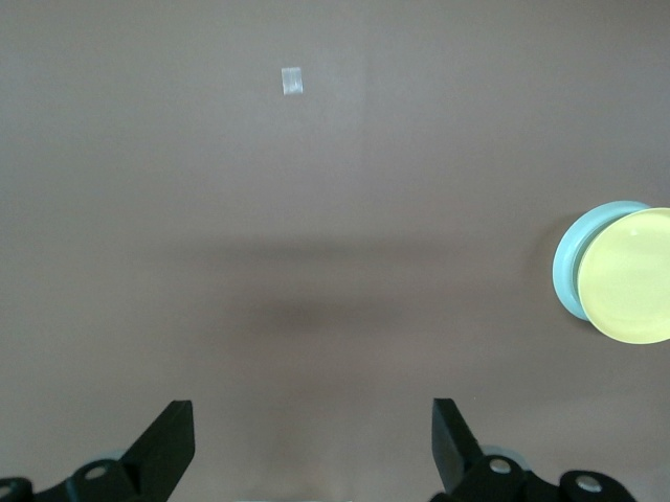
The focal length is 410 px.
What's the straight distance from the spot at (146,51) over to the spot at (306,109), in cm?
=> 20.5 centimeters
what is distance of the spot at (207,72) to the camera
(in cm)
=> 49.8 centimeters
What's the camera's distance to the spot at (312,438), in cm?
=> 62.3 centimeters
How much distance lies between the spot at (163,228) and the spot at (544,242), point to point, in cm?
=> 52.3 centimeters
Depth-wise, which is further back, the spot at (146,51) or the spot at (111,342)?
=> the spot at (111,342)
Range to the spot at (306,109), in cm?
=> 51.2 centimeters
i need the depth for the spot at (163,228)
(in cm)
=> 54.0 centimeters
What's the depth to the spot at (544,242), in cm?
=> 56.5 centimeters
